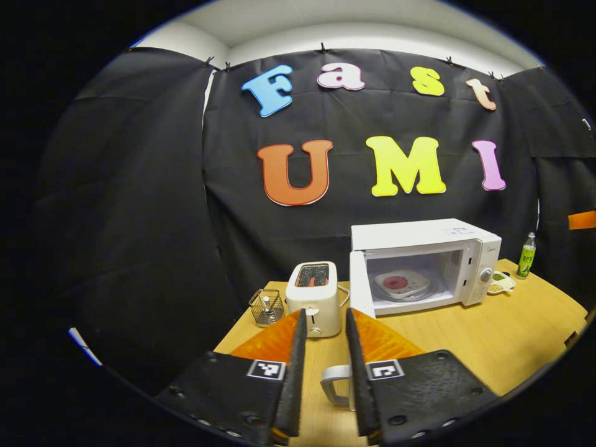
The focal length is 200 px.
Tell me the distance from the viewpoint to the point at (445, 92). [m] 0.566 m
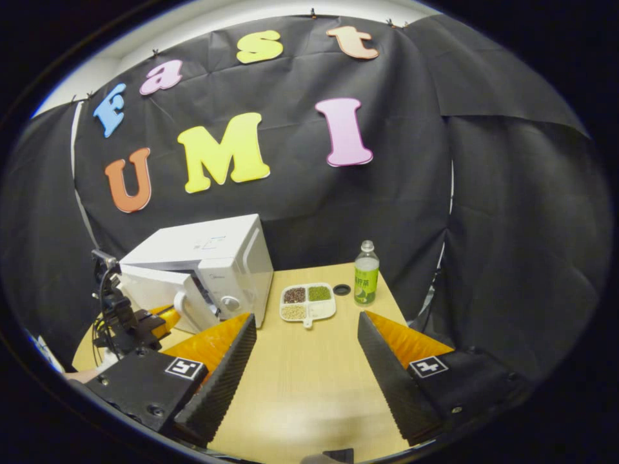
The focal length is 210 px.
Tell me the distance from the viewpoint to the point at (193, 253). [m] 0.435 m
